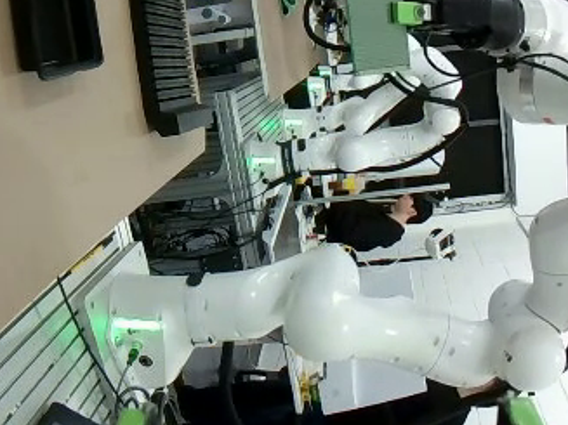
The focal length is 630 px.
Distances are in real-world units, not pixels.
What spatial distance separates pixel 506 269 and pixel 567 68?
371.8 cm

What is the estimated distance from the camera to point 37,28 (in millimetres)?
539

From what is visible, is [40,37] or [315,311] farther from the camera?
[315,311]

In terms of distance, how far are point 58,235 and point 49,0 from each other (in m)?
0.247

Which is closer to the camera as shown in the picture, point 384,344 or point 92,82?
point 92,82

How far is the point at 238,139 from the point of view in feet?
6.263

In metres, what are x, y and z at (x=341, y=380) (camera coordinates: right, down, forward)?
(0.211, 0.635, 2.299)

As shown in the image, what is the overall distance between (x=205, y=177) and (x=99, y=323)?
128.2 centimetres

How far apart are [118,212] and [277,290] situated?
310 millimetres

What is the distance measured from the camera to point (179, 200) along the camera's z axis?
2313mm

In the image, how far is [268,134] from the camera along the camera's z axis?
227.0 cm

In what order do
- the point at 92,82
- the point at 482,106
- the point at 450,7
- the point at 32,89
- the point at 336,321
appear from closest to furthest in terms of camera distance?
1. the point at 32,89
2. the point at 450,7
3. the point at 92,82
4. the point at 336,321
5. the point at 482,106

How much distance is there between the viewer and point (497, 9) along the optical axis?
2.137 feet

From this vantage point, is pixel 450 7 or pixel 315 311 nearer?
pixel 450 7

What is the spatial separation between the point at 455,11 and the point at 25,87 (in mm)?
443

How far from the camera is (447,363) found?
920 mm

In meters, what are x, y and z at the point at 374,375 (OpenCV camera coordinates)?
(0.337, 0.619, 2.303)

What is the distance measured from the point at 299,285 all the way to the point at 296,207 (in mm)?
1688

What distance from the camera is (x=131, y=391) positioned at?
0.964m

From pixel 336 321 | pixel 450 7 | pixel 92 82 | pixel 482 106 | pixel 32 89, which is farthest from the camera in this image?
pixel 482 106

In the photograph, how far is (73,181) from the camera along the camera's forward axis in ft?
2.119

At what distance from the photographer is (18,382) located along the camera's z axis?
70.9cm

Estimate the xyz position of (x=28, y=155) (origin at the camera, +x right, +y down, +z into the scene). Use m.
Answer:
(-0.243, -0.054, 0.561)
